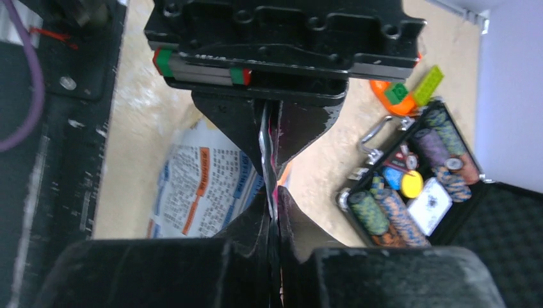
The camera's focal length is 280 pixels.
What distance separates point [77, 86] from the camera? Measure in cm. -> I'd say 33.2 centimeters.
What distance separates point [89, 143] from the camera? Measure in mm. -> Roughly 339 millimeters.
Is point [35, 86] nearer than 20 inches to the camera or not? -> yes
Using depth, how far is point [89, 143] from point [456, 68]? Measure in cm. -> roughly 70.4 centimeters
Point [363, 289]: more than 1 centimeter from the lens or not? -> yes
